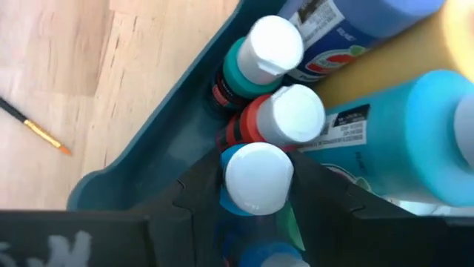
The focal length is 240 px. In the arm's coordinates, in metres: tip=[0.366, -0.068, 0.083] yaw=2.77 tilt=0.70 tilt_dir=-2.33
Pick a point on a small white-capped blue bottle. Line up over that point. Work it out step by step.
Small white-capped blue bottle: at (257, 176)
Spot straight below the gripper: (258, 175)
Gap right in the picture ≈ -0.010 m
Gap up in the picture ≈ -0.003 m
Picture right, in the arm's axes = (cos(yaw), sin(yaw)) = (cos(2.77), sin(2.77)) = (-0.932, 0.363)
Picture up, in the arm's axes = (-sin(yaw), cos(yaw)) = (-0.363, -0.932)
Move = gap right × picture right + gap up × picture up = -0.010 × (-0.932, 0.363) + (-0.003) × (-0.363, -0.932) = (0.010, -0.001) m
New position = tip + move = (0.366, -0.068) + (0.010, -0.001) = (0.376, -0.069) m
Distance to move = √(0.010² + (-0.001)²) = 0.010 m
Lined up before moving (within 0.02 m)? 0.010 < 0.02, so yes
